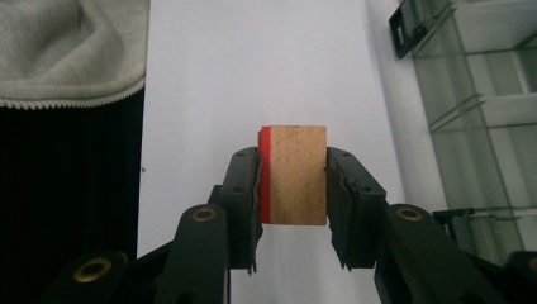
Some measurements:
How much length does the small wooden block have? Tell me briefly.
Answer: 3.0 centimeters or so.
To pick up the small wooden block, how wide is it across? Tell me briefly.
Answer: Somewhere near 2.0 centimeters.
